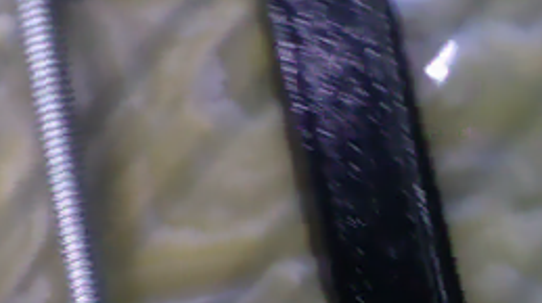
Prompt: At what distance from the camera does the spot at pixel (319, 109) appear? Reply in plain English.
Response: Depth: 13.3 inches.

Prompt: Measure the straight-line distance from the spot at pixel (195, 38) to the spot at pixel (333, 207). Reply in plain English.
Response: That's roughly 3.2 inches.

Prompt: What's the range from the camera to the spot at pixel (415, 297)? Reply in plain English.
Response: It's about 13.1 inches away.

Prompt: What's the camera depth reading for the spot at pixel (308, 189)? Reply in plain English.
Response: Roughly 13.2 inches.

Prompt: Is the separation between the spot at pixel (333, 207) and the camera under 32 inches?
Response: Yes.

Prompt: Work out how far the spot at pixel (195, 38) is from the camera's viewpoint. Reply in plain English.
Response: 13.7 inches or so.

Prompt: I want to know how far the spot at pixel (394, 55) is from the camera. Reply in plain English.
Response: The spot at pixel (394, 55) sits about 13.5 inches away.

